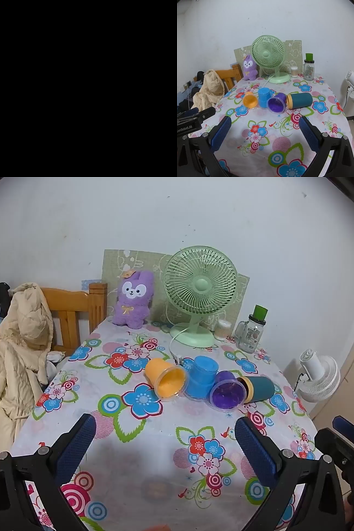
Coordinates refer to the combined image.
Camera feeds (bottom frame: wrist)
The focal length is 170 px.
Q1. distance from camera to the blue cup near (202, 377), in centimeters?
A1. 32.8

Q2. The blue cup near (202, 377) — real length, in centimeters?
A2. 9.3

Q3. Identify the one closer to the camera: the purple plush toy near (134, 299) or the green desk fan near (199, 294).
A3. green desk fan

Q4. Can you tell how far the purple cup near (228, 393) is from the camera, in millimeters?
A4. 346

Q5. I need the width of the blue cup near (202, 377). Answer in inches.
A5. 2.3

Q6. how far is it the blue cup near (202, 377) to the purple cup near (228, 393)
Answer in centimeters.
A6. 7.7

